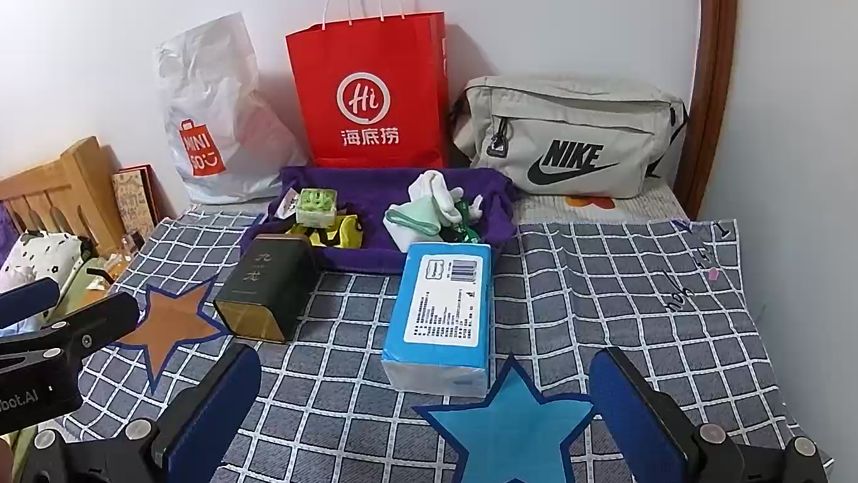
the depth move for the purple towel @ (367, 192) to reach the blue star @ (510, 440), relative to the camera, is closer
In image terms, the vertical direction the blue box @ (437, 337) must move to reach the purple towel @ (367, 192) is up.
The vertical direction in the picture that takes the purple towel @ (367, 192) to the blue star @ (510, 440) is down.
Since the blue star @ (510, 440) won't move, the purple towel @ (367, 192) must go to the right in the image to meet it.
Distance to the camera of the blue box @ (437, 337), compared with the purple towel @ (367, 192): closer.
